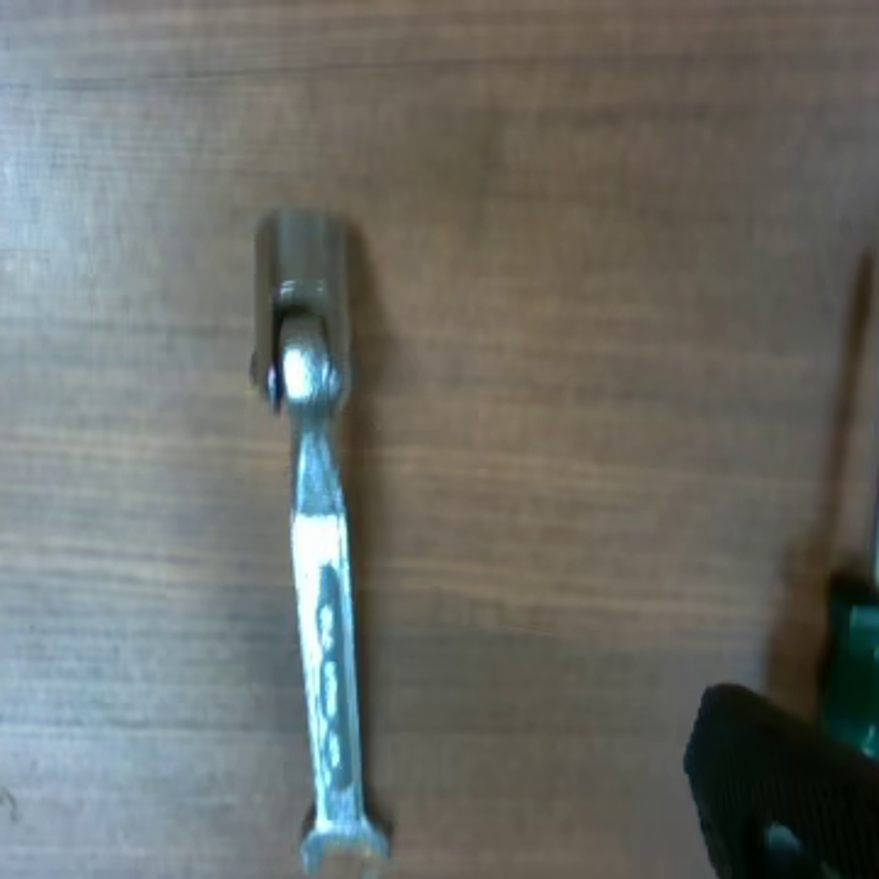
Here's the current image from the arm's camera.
The silver wrench is the target. How far do I shift sideways and vertically to align (inches)? Return JSON. Count right and up as positive.

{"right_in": -0.1, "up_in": 1.6}

Give me the side offset to the green-handled screwdriver, measured from the fingertips. Answer in inches. Return JSON. Use signs: + is right.

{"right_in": 4.2}

Along the gripper's forward direction, how far do the fingertips have left to the silver wrench (inches)? Return JSON.

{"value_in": 2.4}

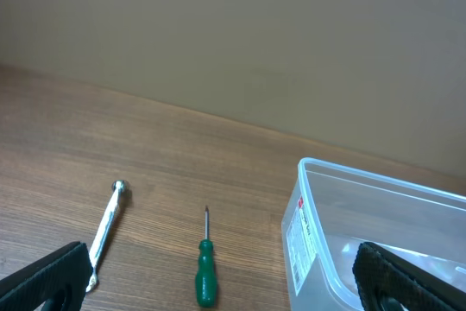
The screwdriver is the target. How far do I shift sideways and vertically to align (inches)? Return JSON. Count right and up as positive.

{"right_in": -0.7, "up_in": -5.7}

Give me the side offset to the silver wrench, measured from the fingertips. Answer in inches. Return JSON. Use signs: + is right.

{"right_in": -5.0}

Along the gripper's forward direction, how far do the fingertips have left to the screwdriver (inches)? Return JSON.

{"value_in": 4.5}

